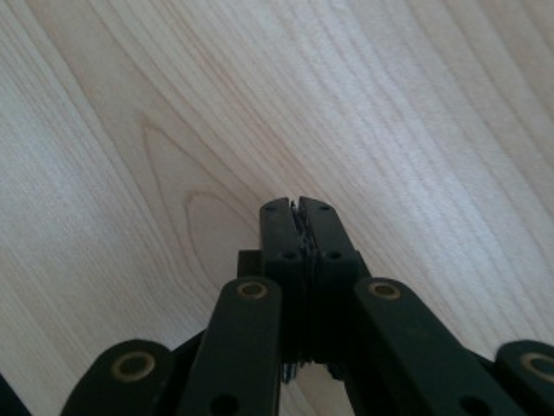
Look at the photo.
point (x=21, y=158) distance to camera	5.0 in.
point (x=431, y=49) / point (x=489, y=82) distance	0.8 in.
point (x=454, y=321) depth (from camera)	5.2 in.
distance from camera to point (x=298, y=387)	5.3 in.
